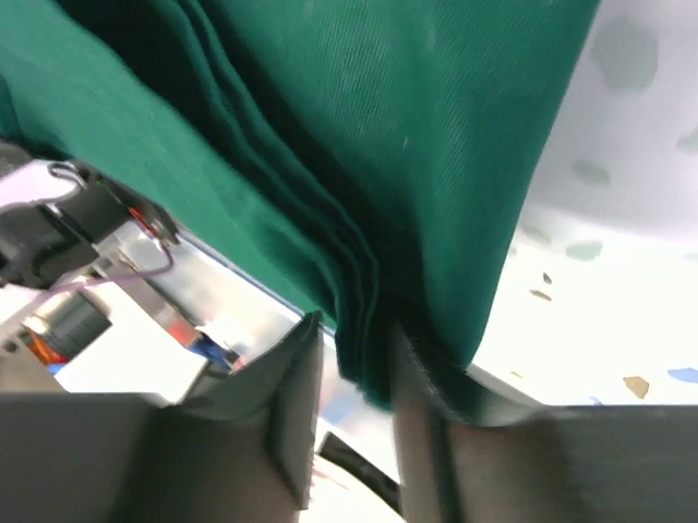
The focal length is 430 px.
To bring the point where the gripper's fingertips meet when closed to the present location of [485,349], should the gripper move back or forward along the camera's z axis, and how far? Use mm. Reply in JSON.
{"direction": "forward", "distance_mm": 94}

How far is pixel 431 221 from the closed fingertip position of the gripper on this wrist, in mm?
53

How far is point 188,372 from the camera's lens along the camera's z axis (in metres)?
2.423

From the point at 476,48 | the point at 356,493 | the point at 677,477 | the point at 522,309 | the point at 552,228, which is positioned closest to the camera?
the point at 677,477

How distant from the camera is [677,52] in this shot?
0.094m

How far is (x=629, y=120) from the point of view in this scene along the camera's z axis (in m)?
0.110

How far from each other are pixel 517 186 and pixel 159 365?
2699mm

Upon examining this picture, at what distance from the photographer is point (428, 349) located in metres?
0.106

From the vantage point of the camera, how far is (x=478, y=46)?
8.0 cm

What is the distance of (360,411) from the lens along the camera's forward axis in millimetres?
538

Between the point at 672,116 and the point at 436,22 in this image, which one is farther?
the point at 672,116

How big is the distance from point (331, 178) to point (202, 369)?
252.4 cm

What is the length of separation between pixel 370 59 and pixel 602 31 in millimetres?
55

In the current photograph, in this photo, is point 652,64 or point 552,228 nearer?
point 652,64

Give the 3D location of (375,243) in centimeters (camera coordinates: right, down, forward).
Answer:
(0.6, -0.8, 13.7)

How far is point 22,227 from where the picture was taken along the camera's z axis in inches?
17.11

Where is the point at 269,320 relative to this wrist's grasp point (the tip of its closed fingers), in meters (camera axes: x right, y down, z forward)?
(-0.103, 0.044, 0.360)

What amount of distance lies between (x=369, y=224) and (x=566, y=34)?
0.073 metres

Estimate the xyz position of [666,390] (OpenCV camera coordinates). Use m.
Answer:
(0.126, 0.050, 0.173)

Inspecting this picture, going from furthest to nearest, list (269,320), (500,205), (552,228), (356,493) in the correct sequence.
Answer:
(356,493)
(269,320)
(552,228)
(500,205)

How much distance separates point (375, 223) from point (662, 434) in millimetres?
107

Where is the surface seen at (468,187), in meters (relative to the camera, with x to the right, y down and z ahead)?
(0.025, -0.018, 0.098)

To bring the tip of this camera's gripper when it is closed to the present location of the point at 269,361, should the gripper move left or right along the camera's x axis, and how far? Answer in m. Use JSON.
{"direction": "left", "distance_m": 0.019}

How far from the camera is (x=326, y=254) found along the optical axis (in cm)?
13.2

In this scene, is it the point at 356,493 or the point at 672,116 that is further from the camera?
the point at 356,493

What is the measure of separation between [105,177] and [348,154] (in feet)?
1.541

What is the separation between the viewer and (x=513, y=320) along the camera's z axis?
0.207 metres
